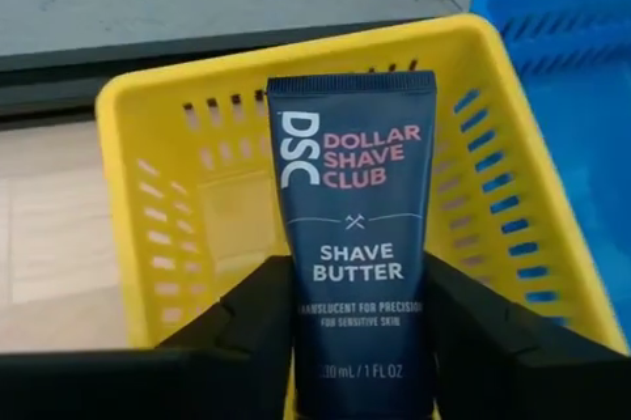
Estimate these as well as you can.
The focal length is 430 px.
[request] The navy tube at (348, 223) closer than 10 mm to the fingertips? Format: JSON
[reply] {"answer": false}
